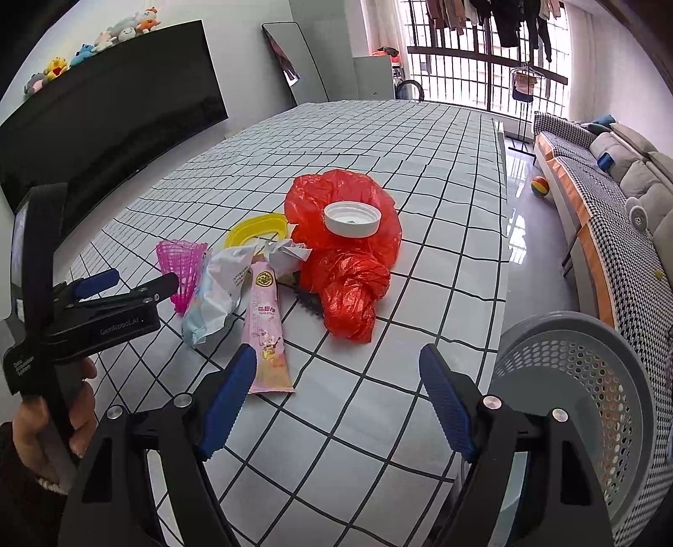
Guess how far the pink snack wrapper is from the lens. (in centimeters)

17.2

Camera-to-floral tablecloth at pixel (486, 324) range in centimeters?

Floral tablecloth not found.

